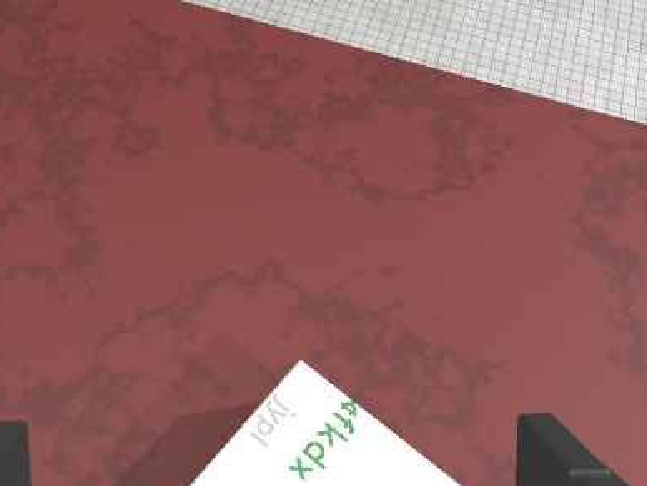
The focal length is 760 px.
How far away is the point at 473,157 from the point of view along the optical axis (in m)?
0.557

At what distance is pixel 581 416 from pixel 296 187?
23.0cm

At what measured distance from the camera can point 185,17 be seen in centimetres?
60.2

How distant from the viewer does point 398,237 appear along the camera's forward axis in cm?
51.5

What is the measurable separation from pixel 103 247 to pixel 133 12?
217 millimetres

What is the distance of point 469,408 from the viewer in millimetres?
458

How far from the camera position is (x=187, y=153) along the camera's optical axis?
1.749ft

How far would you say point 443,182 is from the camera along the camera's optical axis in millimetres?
543

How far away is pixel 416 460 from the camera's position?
38.2 centimetres

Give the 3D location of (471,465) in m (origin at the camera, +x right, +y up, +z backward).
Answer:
(0.083, -0.126, -0.441)

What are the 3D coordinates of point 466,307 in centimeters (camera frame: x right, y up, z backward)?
(9.0, -4.1, -49.3)

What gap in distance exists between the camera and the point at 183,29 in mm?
595

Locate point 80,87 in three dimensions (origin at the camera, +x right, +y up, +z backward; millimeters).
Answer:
(-180, 115, -555)

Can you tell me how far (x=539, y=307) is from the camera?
0.499 metres
